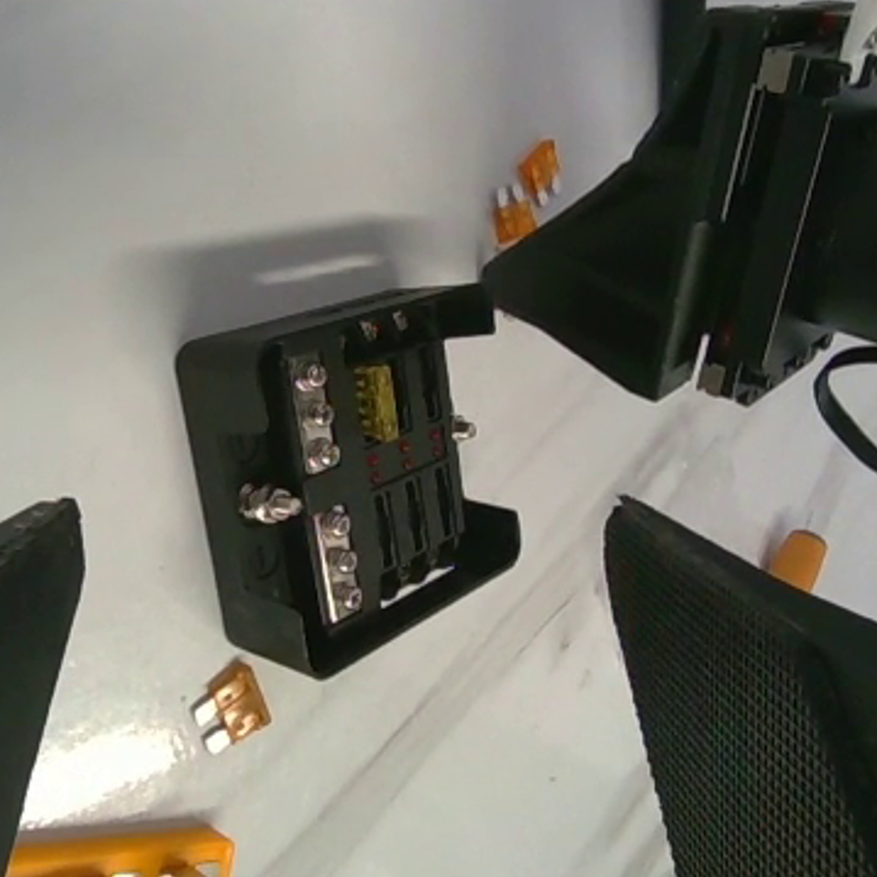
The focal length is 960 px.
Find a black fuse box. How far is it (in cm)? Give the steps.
Location: (345, 528)
Edges: (328, 309), (390, 638)
Size in pixels = √((390 − 328)² + (638 − 309)²) = 335 px
Real size ≈ 8.9 cm
Depth = focal length × real size / size in pixels = 960 × 8.9 / 335 = 25.5 cm
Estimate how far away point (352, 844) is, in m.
0.289
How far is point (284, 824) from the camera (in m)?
0.270
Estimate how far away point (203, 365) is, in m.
0.230
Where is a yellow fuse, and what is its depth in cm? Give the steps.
Location: (377, 387)
Edges: (372, 367), (382, 440)
Size in pixels = √((382 − 372)² + (440 − 367)²) = 74 px
Real size ≈ 1.9 cm
Depth = focal length × real size / size in pixels = 960 × 1.9 / 74 = 24.6 cm
